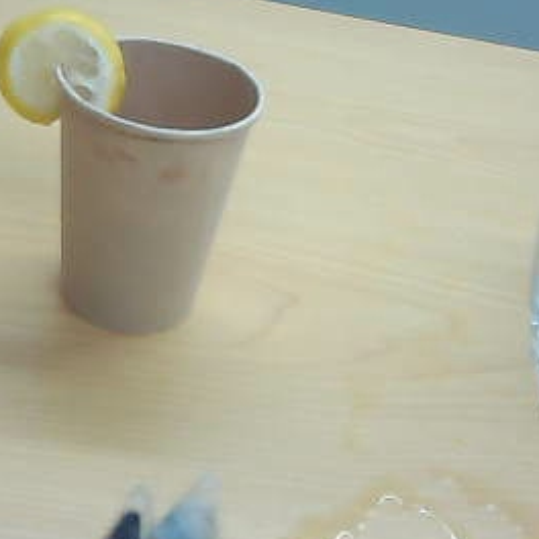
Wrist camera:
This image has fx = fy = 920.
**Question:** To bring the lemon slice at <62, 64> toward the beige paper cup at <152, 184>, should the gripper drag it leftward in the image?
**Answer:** no

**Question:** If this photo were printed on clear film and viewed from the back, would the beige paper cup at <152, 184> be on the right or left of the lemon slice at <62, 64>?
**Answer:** left

